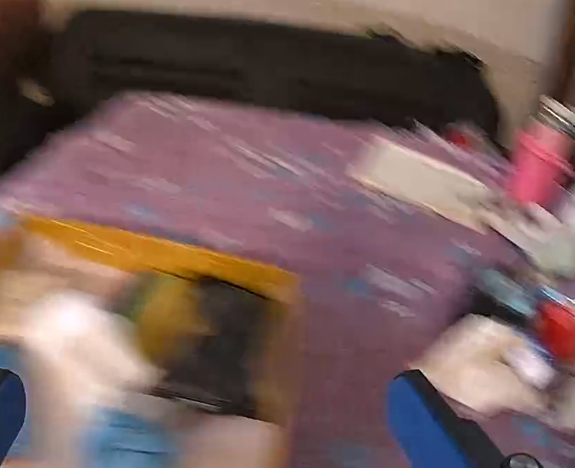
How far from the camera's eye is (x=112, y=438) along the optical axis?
6.87 inches

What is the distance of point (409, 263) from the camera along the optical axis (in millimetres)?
440

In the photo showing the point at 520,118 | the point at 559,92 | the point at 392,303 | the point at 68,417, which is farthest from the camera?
the point at 520,118

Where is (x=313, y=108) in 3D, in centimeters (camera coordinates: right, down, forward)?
(10.5, -45.3, 152.9)

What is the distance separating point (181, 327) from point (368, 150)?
501 mm

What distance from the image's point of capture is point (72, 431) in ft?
0.680

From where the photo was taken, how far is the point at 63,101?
4.595 ft

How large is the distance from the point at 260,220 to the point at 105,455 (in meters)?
0.302

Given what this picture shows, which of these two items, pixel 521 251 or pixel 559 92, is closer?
pixel 521 251

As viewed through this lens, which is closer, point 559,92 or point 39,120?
point 39,120

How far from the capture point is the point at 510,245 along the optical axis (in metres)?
0.529

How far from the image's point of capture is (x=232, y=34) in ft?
4.821

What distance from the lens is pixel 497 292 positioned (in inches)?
13.35

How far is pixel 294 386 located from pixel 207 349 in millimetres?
76

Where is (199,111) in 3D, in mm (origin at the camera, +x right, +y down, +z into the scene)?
(-148, -216, 721)

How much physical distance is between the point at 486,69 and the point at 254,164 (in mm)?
1552

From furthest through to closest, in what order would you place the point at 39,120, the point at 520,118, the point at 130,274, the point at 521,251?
the point at 520,118, the point at 39,120, the point at 521,251, the point at 130,274

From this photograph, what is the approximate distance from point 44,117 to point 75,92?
0.564ft

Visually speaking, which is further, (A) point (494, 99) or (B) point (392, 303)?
(A) point (494, 99)

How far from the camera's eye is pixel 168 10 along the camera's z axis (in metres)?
1.561

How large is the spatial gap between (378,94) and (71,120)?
3.795ft

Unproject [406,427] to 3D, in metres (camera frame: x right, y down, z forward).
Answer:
(0.032, 0.048, 0.098)

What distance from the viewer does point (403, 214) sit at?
53.7cm
